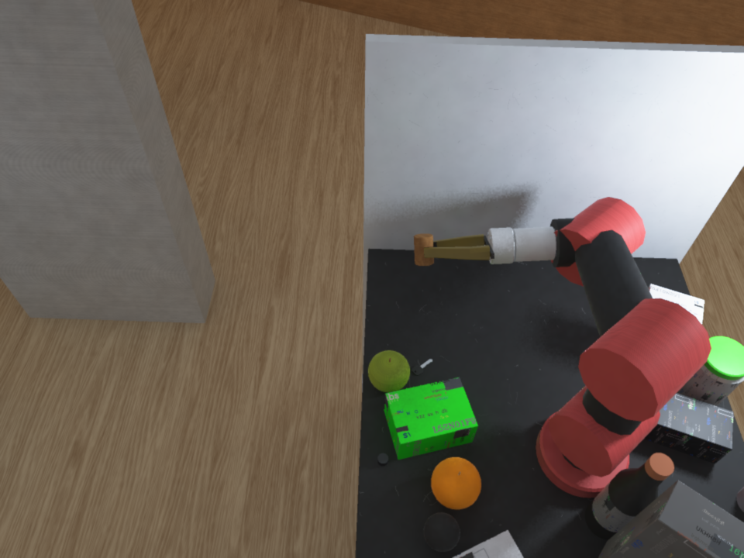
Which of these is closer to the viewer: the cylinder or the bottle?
The bottle
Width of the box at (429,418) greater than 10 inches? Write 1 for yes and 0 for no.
0
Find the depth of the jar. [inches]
38.8 inches
